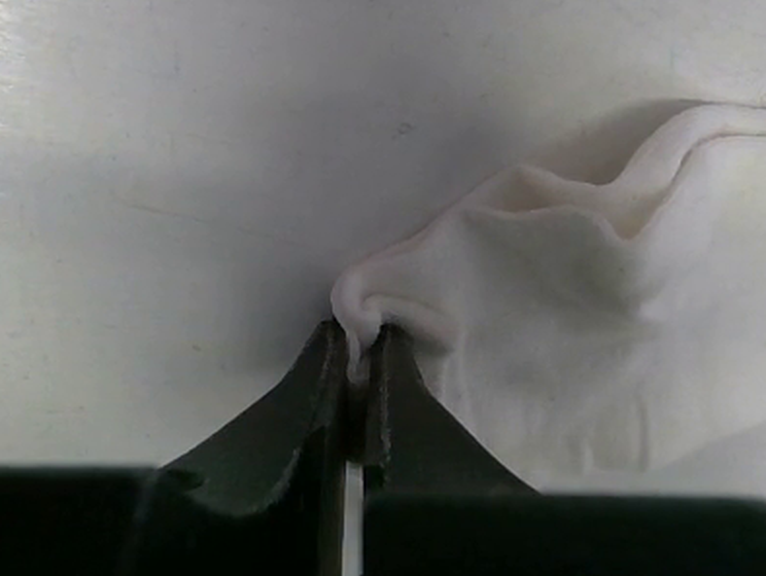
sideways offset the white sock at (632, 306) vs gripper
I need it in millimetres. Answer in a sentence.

Relative to the jaws, the side-to-side position of the white sock at (632, 306) is 57 millimeters to the right.

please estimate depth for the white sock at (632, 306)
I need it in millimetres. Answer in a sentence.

Relative to the camera, the white sock at (632, 306) sits at a depth of 165 millimeters.

